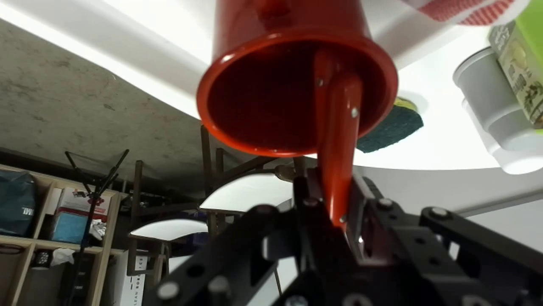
What's the distance to the sponge located at (390, 129) from the camera position?
Options: 0.28 m | 1.04 m | 2.02 m | 0.54 m
-> 0.28 m
What's the camera depth reading for the red cup located at (238, 140)?
Options: 0.17 m | 0.04 m | 0.08 m
-> 0.17 m
what's the real distance the sponge located at (390, 129) to the red-handled utensil located at (341, 148)
Options: 0.17 m | 0.24 m
-> 0.17 m
How much more distant than the red-handled utensil located at (341, 148) is the surface at (19, 63)?
Options: 2.15 m | 1.07 m
-> 1.07 m
Quick check: how far is the surface at (160, 158) from the red cup located at (238, 140)?
Options: 3.77 m | 1.85 m
-> 1.85 m
What is the depth value of the surface at (160, 158)?
Options: 5.84 m | 1.08 m | 3.33 m | 1.89 m
-> 1.89 m
Along the viewing direction, how far away is the surface at (60, 225)?
Options: 2.79 m | 1.79 m
-> 1.79 m
